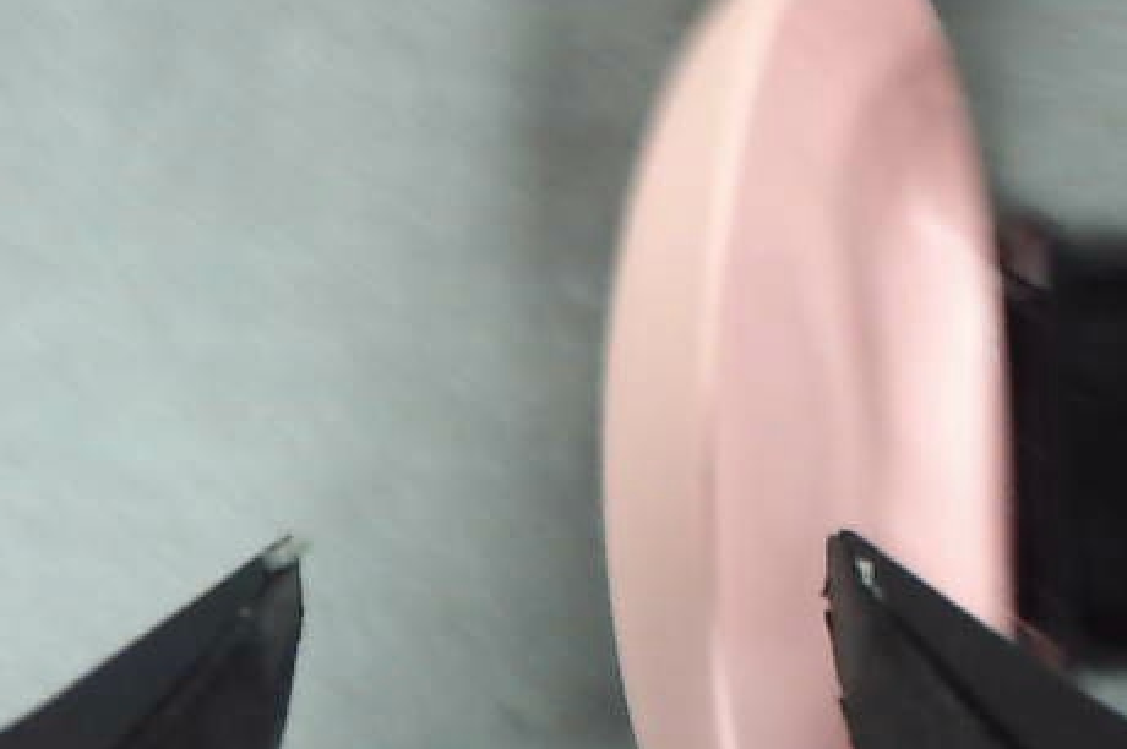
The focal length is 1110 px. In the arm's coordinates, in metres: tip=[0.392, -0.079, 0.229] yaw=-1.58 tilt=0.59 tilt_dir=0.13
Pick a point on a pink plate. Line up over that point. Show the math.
Pink plate: pixel (802, 390)
Where the gripper would land: (599, 568)
Error right in the picture ~ 0.040 m
Error up in the picture ~ 0.038 m
Picture right, in the arm's axes = (cos(yaw), sin(yaw)) = (cos(-1.58), sin(-1.58)) = (-0.009, -1.000)
Picture up, in the arm's axes = (-sin(yaw), cos(yaw)) = (1.000, -0.009)
Move = error right * picture right + error up * picture up = 0.040 * (-0.009, -1.000) + 0.038 * (1.000, -0.009) = (0.038, -0.040) m
Goal = tip + move = (0.392, -0.079) + (0.038, -0.040) = (0.430, -0.119) m
Distance to move = sqrt(0.038**2 + (-0.040)**2) = 0.055 m
Lined up before the move (within 0.02 m)? 0.055 >= 0.02, so no
